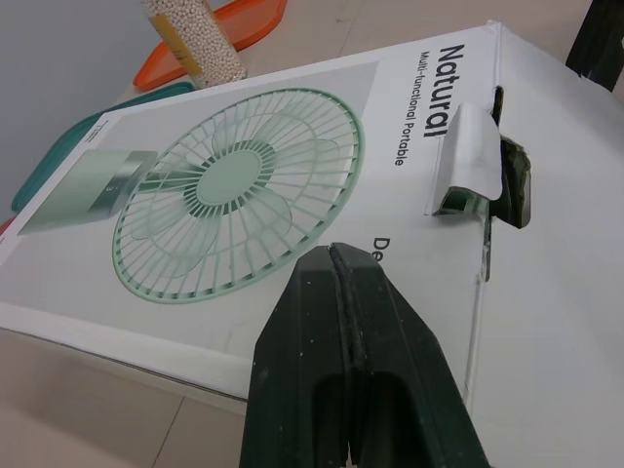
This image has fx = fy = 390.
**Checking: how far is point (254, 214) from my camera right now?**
13.7 cm

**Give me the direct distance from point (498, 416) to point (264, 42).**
48.4 cm

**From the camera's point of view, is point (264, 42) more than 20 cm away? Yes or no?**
Yes

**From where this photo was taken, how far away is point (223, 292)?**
11.9 cm

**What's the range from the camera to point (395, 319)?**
6.9 cm

